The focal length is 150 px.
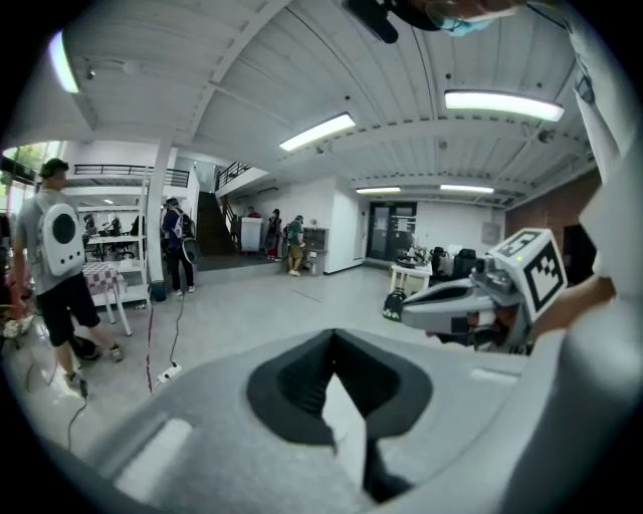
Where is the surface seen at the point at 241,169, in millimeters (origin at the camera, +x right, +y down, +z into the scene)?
(-2974, -3035, 4522)

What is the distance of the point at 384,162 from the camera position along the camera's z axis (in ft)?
9.17

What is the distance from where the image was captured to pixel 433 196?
395.3cm

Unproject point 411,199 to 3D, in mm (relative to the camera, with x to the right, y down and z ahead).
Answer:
(2726, -1792, 4331)

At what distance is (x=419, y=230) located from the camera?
15.507 feet

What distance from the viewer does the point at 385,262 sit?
18.034ft

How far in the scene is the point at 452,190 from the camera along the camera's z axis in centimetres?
321.8

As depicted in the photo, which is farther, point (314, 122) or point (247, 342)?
point (314, 122)

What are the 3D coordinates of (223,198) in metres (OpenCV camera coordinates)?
(-4.078, -2.266, 5.160)

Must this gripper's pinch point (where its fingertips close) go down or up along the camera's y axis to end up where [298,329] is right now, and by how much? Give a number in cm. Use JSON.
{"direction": "down", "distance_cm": 84.4}

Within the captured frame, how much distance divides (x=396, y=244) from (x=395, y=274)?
344.5cm

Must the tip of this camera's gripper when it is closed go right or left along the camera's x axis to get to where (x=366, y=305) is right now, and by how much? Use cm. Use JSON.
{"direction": "right", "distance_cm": 67.0}

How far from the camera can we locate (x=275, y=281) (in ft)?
10.39

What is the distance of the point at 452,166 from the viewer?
90.71 inches

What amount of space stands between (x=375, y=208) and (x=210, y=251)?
5835 millimetres

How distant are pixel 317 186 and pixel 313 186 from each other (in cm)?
13.1

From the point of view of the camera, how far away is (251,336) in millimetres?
1442

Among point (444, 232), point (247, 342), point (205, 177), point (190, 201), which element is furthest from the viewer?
point (205, 177)

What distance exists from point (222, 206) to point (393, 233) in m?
6.79

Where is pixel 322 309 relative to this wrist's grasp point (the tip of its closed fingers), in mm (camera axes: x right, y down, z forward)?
(-71, 781, 2122)

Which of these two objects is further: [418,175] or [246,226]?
[246,226]

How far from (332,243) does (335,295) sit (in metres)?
1.58

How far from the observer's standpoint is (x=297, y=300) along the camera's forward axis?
2425 millimetres

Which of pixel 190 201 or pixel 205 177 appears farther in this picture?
pixel 205 177

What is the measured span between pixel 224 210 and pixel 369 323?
618.0 centimetres

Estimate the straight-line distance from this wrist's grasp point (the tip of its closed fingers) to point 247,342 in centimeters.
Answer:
170.8

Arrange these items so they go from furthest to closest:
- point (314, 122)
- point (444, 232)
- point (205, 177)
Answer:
point (205, 177)
point (444, 232)
point (314, 122)
